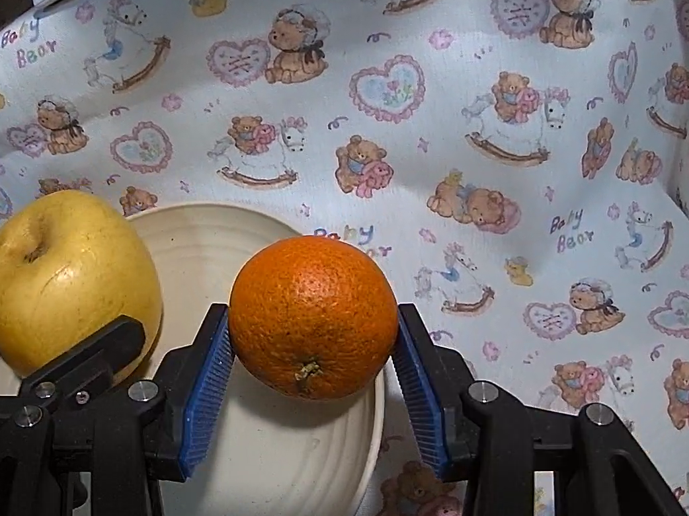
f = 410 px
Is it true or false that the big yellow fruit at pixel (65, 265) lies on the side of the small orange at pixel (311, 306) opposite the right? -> True.
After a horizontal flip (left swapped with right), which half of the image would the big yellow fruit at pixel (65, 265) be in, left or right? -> Right.
